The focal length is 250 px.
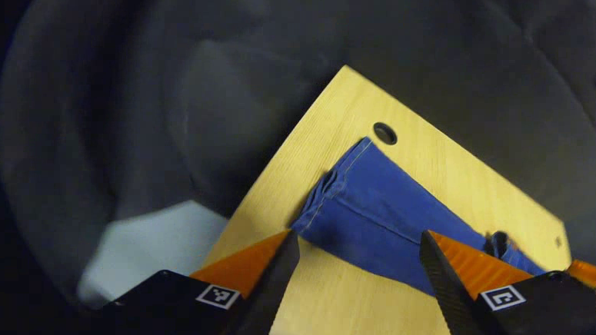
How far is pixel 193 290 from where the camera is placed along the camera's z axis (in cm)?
7.9

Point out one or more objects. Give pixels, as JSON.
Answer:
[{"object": "cuffs", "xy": [330, 197]}]

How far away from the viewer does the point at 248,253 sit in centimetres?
12.3

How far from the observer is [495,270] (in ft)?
0.245

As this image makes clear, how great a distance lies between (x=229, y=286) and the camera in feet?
0.298

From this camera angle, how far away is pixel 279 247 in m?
0.130
